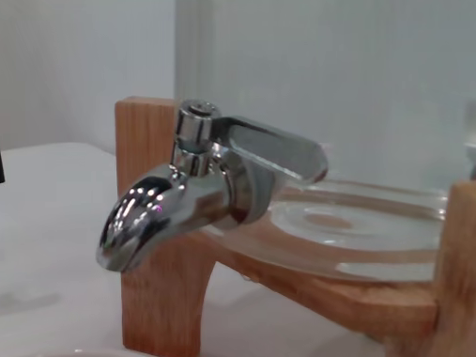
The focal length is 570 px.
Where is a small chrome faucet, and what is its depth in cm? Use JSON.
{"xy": [224, 174], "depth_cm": 20.0}
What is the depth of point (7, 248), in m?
0.453
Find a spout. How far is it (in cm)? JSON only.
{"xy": [170, 204], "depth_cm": 19.1}
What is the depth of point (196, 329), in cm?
32.2
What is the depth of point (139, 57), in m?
0.631
